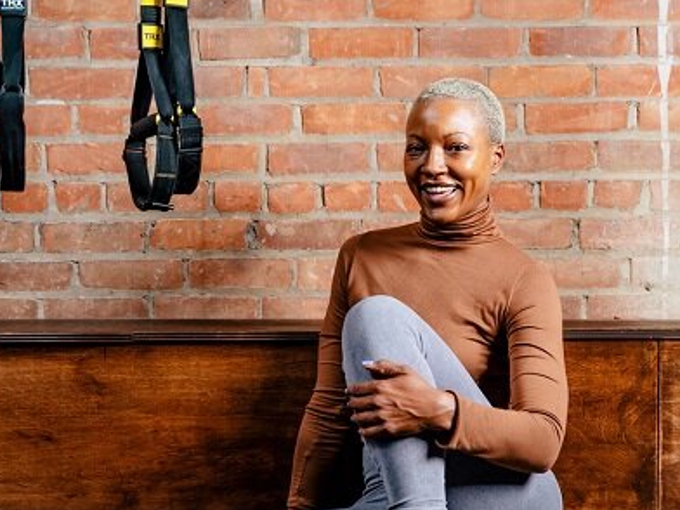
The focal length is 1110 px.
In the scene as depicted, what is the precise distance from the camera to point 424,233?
2.06m

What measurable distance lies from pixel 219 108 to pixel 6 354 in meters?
0.73

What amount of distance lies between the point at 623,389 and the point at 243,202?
3.19ft

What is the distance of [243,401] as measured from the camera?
2.39 meters

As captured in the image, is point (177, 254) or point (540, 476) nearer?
point (540, 476)

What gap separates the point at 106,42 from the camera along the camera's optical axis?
2.64 m

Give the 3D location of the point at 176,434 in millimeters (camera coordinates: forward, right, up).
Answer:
(2397, -348, -383)

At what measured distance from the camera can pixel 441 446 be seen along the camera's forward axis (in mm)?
1762

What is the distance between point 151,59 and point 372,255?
1.74 feet

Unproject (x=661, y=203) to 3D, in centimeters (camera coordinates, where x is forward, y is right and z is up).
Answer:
(253, 75, 12)

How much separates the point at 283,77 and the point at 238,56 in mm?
115

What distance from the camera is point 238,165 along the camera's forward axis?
2.63 meters

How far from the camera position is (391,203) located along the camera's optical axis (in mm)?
2588

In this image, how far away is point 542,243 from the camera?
256 cm

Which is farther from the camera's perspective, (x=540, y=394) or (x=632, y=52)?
(x=632, y=52)

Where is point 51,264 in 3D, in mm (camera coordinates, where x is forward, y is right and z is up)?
(2661, -672, -23)

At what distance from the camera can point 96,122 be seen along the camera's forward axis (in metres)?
2.65

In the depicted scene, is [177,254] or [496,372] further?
[177,254]

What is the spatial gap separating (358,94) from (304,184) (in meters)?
0.24

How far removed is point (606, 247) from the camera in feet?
8.34

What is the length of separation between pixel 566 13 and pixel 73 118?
3.84ft
